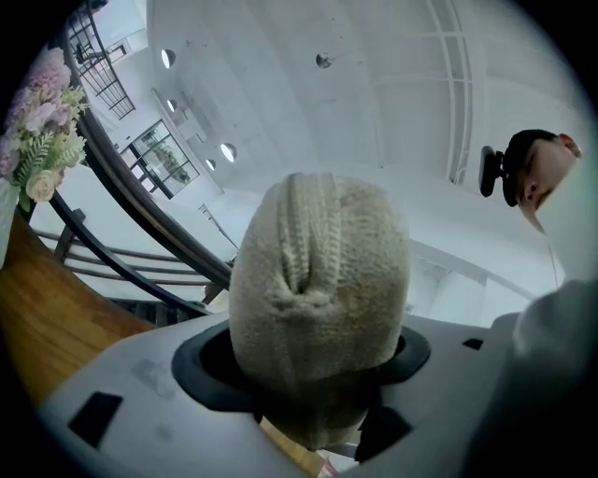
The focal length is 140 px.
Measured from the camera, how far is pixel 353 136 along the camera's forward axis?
2.076 metres

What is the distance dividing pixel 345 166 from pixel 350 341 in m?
2.986

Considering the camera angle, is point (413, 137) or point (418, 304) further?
point (418, 304)

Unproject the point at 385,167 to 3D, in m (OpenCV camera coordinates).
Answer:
(1.402, -1.213, 2.075)

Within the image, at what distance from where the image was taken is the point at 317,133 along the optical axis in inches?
96.85

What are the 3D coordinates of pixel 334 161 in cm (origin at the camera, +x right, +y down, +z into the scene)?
(68.4, -164.7, 279.0)

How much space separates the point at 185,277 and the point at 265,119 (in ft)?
11.675

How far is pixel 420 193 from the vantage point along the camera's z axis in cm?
145.6

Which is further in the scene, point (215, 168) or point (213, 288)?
point (215, 168)

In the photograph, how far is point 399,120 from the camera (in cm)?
143.2

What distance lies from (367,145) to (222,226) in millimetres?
3670

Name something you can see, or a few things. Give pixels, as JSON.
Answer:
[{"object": "case", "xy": [318, 280]}]

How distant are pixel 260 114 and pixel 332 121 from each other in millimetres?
1795

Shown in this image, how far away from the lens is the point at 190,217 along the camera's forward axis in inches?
53.91

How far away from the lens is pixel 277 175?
12.280ft

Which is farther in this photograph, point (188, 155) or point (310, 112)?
point (188, 155)

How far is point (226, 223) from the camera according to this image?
11.101 ft

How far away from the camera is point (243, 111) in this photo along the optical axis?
104.79 inches
